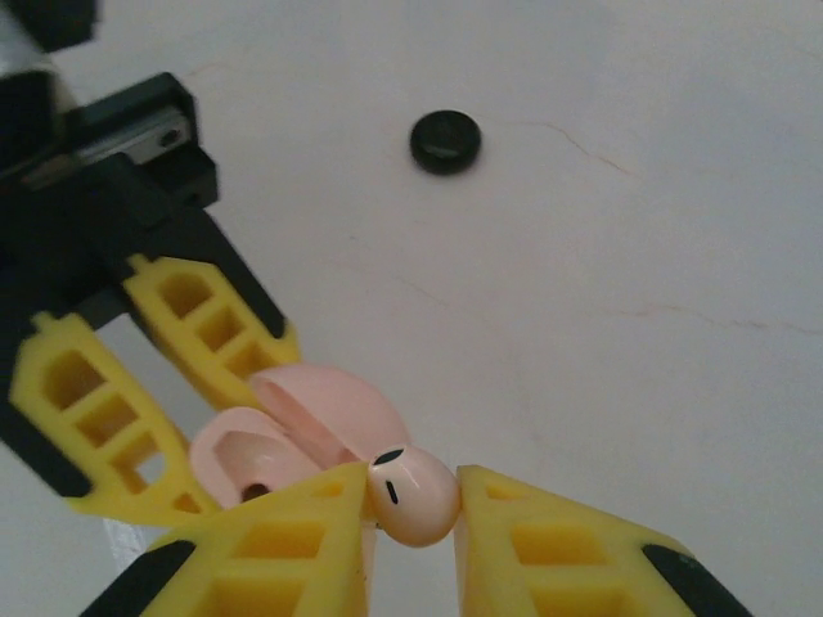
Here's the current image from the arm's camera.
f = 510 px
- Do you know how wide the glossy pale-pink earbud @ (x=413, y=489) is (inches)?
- Around 0.5 in, I'd say.
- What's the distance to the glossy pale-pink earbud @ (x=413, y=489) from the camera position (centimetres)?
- Its depth is about 7.6 cm.
